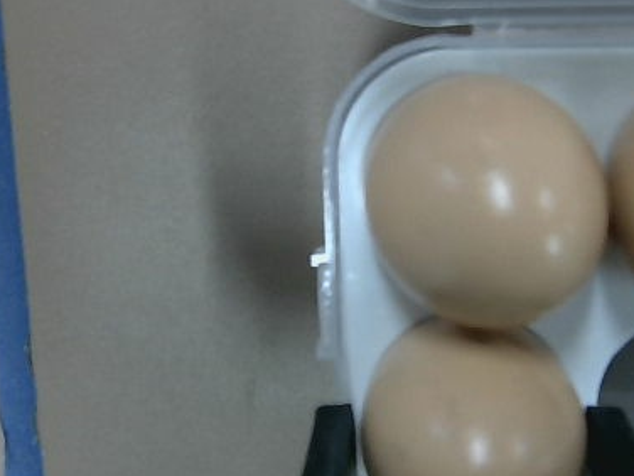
**How far into the scene is pixel 44,225, counting from the camera?**
It's roughly 19.6 centimeters from the lens.

**Taking depth into account, what's the distance between pixel 597,44 and pixel 538,348?**
My estimate is 5.6 centimeters.

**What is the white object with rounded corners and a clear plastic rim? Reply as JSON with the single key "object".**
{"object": "egg tray"}

**Estimate the distance from the camera to the egg located at 474,439.**
Estimated at 12.6 centimeters.

**If I'm looking through this camera, how far away is pixel 538,348?**
Approximately 14.0 centimeters.

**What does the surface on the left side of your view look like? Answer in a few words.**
Plain brownish-grey, with a blue edge

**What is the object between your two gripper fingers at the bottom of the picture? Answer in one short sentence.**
It is a brown egg.

